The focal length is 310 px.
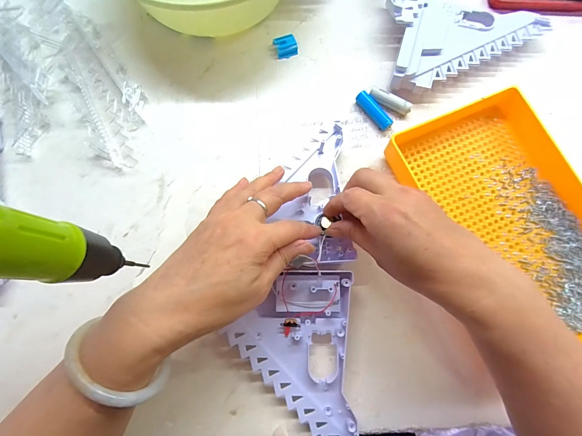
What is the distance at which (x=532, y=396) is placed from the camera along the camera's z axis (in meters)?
0.199

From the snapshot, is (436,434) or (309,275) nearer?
(309,275)

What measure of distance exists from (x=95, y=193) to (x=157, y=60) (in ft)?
0.551

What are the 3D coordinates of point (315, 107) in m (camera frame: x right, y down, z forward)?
(0.028, -0.125, 0.350)

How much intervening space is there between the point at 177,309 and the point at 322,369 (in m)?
0.162

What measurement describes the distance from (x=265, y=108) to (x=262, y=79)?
39 mm

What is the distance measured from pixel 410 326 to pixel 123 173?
33.4cm

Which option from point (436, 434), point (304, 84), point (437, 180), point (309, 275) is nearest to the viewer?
point (309, 275)

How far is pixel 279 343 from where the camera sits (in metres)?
0.283

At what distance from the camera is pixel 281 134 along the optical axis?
0.340 meters

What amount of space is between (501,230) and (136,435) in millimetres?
394

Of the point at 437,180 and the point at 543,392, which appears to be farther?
the point at 437,180

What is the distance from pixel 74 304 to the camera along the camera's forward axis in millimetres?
306

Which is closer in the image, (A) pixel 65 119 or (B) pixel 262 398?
(B) pixel 262 398

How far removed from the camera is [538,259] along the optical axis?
305mm

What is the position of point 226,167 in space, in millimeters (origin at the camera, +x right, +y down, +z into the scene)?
(-69, -54, 334)

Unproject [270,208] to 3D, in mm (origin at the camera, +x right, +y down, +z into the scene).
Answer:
(-17, -8, 253)

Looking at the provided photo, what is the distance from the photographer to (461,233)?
0.714 ft

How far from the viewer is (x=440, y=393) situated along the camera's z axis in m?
0.290

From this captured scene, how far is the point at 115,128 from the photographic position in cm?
33.1

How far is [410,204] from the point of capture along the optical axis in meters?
0.222

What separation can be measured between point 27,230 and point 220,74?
0.931ft

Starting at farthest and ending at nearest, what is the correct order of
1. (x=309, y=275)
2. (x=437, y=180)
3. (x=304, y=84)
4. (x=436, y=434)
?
(x=436, y=434) > (x=304, y=84) > (x=437, y=180) > (x=309, y=275)
